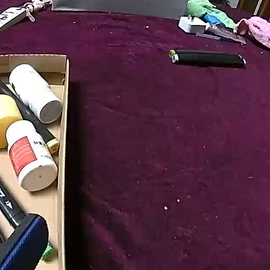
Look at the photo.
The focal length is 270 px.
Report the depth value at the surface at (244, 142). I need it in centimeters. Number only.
29.7

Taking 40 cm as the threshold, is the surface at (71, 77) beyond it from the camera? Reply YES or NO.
NO

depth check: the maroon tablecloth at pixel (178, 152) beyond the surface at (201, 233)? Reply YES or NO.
YES

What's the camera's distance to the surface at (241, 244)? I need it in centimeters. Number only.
20.1

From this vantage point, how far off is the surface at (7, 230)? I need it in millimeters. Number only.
175

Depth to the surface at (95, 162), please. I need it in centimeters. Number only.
24.1

